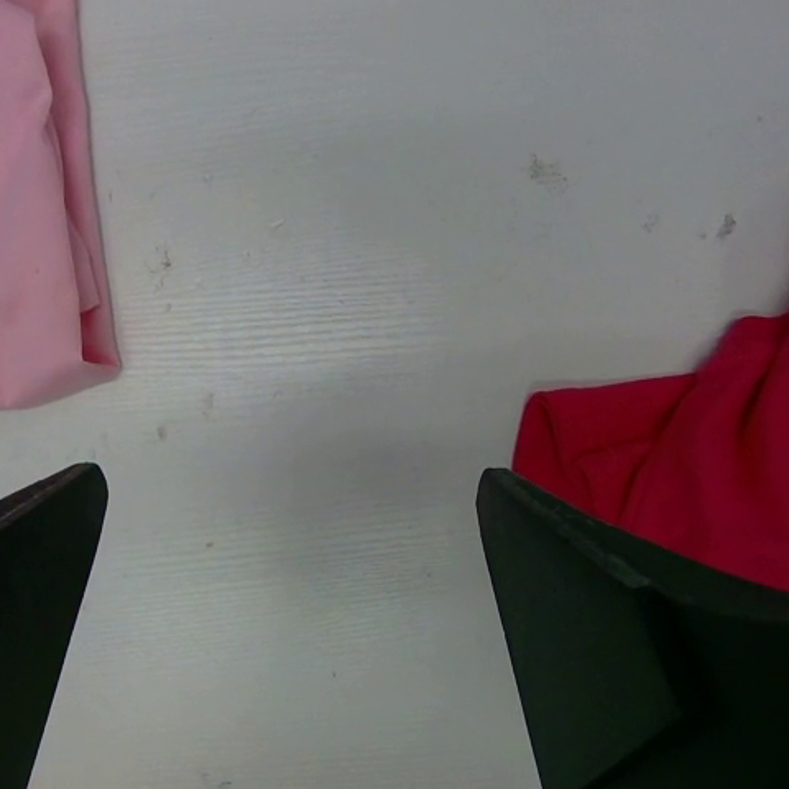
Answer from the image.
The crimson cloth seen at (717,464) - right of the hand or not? yep
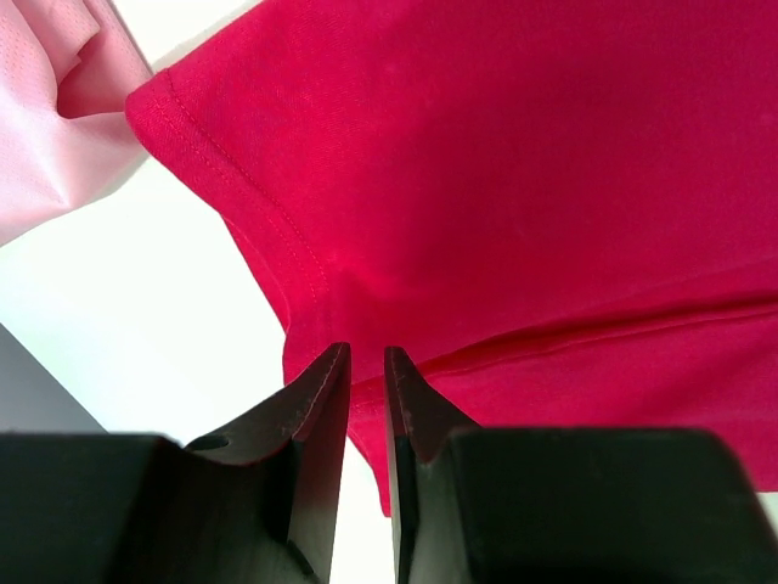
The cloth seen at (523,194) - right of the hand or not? yep
